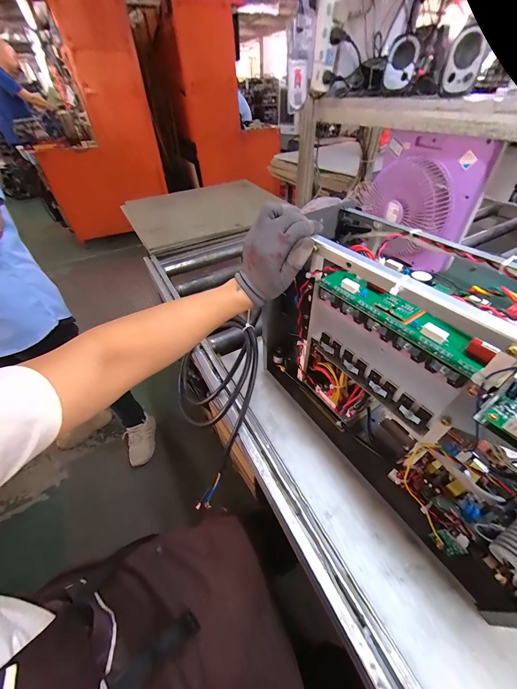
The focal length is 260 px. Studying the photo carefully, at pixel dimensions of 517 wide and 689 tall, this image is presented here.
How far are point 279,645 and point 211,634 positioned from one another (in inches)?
5.21

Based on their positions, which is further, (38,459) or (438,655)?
(38,459)

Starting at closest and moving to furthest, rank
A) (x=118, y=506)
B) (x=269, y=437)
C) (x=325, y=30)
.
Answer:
1. (x=269, y=437)
2. (x=325, y=30)
3. (x=118, y=506)

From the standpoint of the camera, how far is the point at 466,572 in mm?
313

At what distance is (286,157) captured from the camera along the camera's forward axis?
150.9 cm

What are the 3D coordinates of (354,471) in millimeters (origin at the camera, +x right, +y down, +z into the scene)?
(153, 202, 411)

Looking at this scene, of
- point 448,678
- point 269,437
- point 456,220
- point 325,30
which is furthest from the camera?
point 325,30

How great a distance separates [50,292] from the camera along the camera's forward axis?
2.251 feet

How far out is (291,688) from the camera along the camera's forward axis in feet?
1.23

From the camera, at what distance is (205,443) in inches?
49.58

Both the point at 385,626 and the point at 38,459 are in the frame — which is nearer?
the point at 385,626

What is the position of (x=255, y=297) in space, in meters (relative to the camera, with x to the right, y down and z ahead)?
(-0.004, -0.068, 0.376)

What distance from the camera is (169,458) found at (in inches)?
48.92

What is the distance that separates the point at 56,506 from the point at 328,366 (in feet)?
4.50

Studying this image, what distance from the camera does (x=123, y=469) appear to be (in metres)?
1.20

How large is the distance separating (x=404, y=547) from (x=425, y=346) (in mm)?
274

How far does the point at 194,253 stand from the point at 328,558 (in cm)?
102.0

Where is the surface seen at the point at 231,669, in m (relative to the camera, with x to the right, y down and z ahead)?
(-0.036, 0.434, 0.346)

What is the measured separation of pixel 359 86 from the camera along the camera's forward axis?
0.86 metres

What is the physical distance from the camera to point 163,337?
0.32 m

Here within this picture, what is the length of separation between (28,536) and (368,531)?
1.39 meters

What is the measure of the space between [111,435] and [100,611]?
1.14 metres

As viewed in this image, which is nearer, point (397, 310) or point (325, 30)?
point (397, 310)
